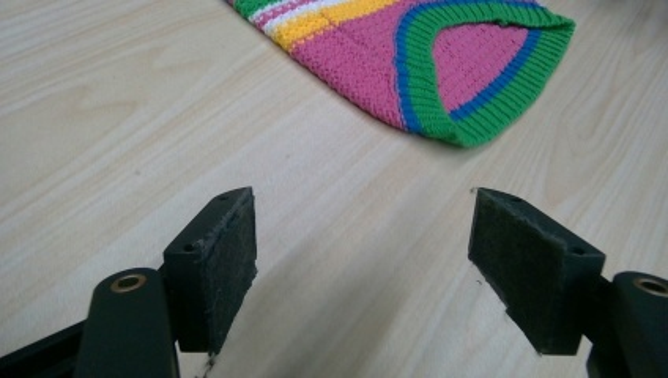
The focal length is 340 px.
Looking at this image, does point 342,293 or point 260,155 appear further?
point 260,155

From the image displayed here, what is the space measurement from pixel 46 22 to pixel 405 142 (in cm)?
18.3

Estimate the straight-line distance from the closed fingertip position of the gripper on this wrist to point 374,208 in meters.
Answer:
0.030

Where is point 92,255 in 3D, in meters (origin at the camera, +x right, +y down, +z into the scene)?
(-0.083, 0.023, 0.117)

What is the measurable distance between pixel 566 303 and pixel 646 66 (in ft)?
0.789

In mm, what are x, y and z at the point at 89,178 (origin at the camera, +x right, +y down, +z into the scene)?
(-94, -4, 131)

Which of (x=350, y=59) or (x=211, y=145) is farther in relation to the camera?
(x=350, y=59)

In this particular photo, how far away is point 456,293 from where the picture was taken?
12.9 centimetres

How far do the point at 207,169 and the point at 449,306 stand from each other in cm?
10.9

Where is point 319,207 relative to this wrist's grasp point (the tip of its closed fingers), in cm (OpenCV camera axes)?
(-1.6, 0.1, 2.6)

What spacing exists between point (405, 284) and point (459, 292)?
21 millimetres

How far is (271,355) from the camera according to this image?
0.111 metres

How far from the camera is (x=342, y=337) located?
0.116 meters

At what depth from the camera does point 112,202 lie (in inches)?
5.02

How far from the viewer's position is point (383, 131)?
163mm

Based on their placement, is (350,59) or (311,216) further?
(350,59)

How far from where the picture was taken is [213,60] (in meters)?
0.168

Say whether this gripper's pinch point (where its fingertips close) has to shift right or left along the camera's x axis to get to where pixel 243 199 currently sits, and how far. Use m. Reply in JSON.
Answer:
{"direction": "left", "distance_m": 0.033}

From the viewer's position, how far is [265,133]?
0.152 metres

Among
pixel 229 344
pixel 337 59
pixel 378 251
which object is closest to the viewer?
pixel 229 344

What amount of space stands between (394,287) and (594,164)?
128mm

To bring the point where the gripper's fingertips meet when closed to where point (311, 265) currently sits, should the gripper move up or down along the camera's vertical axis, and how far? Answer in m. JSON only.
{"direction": "down", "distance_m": 0.022}

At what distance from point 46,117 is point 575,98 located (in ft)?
0.870

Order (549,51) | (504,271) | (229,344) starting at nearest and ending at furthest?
(504,271) < (229,344) < (549,51)

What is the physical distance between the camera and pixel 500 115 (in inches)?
6.86

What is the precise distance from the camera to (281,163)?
0.146 m

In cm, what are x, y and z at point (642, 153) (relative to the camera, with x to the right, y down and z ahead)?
(16.5, -1.9, 18.0)
